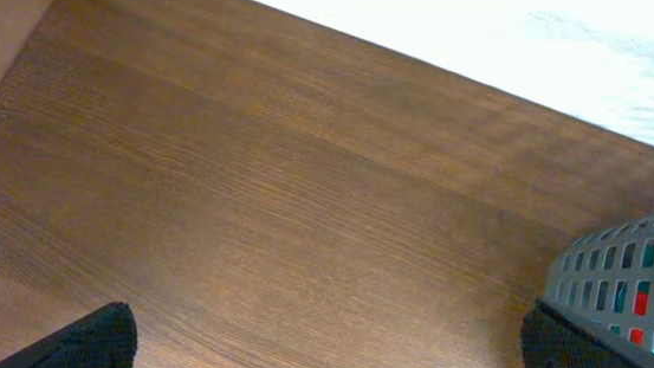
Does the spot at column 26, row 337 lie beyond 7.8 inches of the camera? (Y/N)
Y
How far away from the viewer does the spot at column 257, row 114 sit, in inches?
18.9 inches
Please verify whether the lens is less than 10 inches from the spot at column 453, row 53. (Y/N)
N
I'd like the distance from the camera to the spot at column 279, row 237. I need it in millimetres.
446 millimetres
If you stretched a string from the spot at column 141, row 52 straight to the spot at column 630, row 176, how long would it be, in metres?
0.640 metres
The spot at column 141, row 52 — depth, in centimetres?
49.7 centimetres
